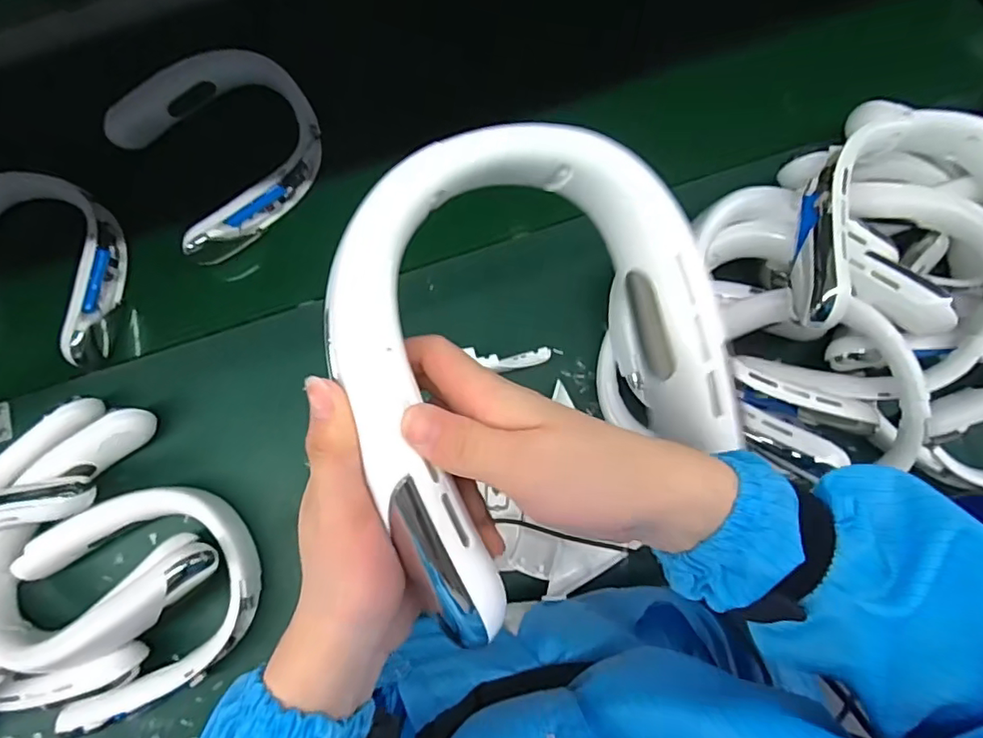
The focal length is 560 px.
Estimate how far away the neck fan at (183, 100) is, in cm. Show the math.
Edges: (169, 65), (274, 224)
Physical size ~ 20.5 cm
Apparent size = sqrt((274 - 169)**2 + (224 - 65)**2) = 191 px
Depth = focal length * physical size / apparent size = 560 * 20.5 / 191 = 60.1 cm
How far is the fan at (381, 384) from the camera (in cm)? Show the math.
Edges: (579, 128), (462, 643)
Physical size ~ 24.4 cm
Apparent size = sqrt((579 - 462)**2 + (643 - 128)**2) = 528 px
Depth = focal length * physical size / apparent size = 560 * 24.4 / 528 = 25.9 cm
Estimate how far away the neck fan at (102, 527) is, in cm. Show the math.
Edges: (225, 501), (57, 733)
Physical size ~ 27.1 cm
Apparent size = sqrt((225 - 57)**2 + (733 - 501)**2) = 286 px
Depth = focal length * physical size / apparent size = 560 * 27.1 / 286 = 53.1 cm
